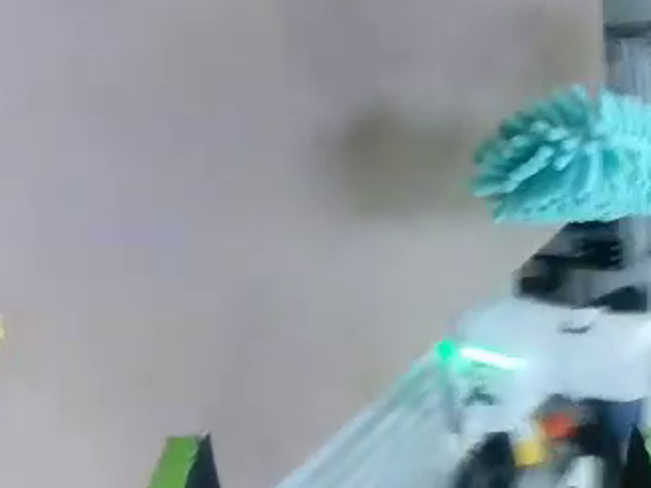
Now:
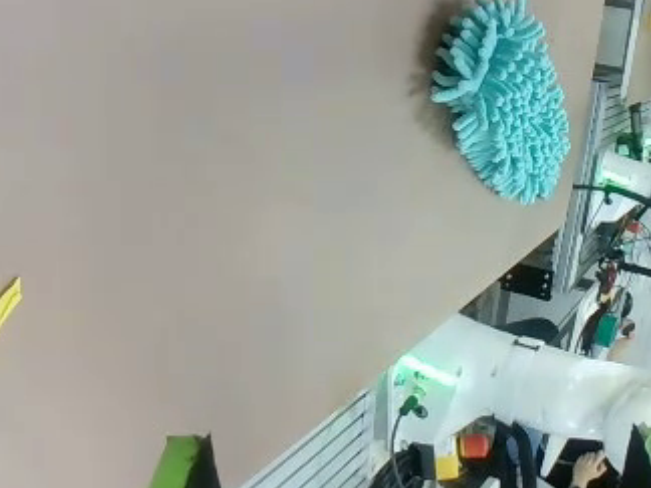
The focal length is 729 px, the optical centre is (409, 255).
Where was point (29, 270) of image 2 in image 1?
[7, 307]
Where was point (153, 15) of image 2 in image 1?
[76, 67]
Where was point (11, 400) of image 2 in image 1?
[9, 426]
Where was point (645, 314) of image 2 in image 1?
out of view
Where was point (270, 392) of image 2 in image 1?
[282, 395]
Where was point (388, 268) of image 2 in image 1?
[392, 259]
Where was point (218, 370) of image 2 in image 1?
[218, 379]
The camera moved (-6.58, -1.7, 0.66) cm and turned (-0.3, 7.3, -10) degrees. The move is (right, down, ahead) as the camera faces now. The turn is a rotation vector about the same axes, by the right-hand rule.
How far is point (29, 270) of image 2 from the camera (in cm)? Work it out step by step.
Same point in image 1: (7, 307)
Lens distortion: too large to triangulate
Depth by eye ≈ 24.7 cm
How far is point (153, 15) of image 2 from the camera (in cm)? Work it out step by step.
Same point in image 1: (76, 67)
Lens distortion: too large to triangulate
Depth by eye ≈ 26.9 cm
